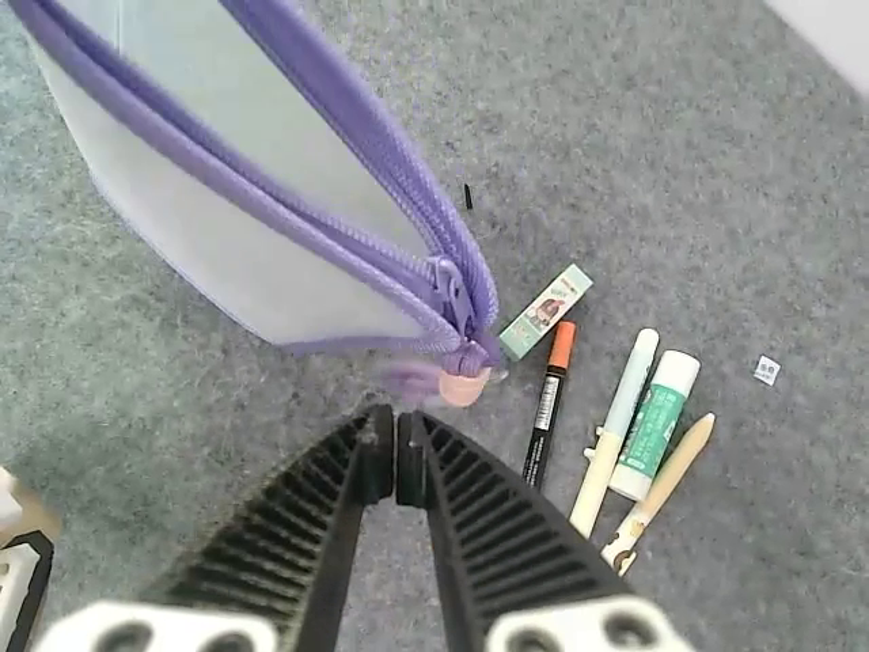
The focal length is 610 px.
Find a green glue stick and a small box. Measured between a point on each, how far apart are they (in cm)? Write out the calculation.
Green glue stick: pixel (655, 421), depth ≈ 32.4 cm
Small box: pixel (547, 310), depth ≈ 33.9 cm
Difference in the image plane ≈ 7.9 cm
Depth difference = 33.9 - 32.4 = 1.5 cm
Total distance = √(difference in the image plane² + depth difference²) = √(7.9² + 1.5²) = 8.0 cm
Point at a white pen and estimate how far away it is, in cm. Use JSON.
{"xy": [617, 429], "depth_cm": 32.7}
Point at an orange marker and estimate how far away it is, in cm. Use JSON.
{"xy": [547, 404], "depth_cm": 32.9}
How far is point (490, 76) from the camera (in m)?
0.37
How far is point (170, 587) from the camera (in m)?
0.08
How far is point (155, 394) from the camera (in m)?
0.32
